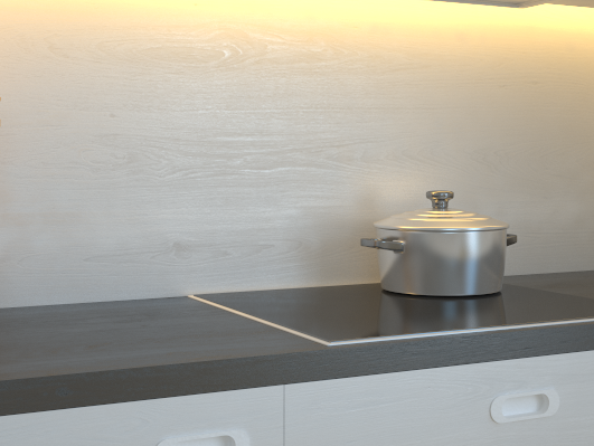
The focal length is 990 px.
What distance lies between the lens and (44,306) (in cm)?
177

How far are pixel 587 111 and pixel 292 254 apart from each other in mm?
836

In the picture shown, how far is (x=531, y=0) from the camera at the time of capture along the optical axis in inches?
79.7

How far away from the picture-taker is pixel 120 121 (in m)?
1.83

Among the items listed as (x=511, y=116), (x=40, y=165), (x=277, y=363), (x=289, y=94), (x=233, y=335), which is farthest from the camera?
(x=511, y=116)

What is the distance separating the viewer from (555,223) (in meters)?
2.30

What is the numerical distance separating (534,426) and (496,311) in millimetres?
218

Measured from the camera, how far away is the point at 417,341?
1.44 metres

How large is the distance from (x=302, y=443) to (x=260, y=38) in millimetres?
879

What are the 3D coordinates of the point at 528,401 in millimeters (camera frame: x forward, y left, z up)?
(1550, -352, -270)

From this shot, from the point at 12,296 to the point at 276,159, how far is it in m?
0.56

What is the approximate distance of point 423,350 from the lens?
1444 millimetres

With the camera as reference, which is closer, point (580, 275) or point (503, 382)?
point (503, 382)

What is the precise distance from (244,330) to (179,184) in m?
0.45

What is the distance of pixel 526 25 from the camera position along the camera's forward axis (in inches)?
88.0

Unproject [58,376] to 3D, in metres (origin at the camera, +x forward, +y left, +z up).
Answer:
(1.21, 0.28, -0.18)

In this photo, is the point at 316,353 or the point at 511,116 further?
the point at 511,116

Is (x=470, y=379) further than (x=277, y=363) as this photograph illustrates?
Yes

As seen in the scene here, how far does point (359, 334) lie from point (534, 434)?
1.04ft

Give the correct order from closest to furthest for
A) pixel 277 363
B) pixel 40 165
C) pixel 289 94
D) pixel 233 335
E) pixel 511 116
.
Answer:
1. pixel 277 363
2. pixel 233 335
3. pixel 40 165
4. pixel 289 94
5. pixel 511 116

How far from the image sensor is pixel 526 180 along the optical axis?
2.25m

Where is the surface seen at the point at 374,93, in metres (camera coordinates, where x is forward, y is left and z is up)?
(2.07, -0.16, 0.27)

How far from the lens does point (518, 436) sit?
153cm
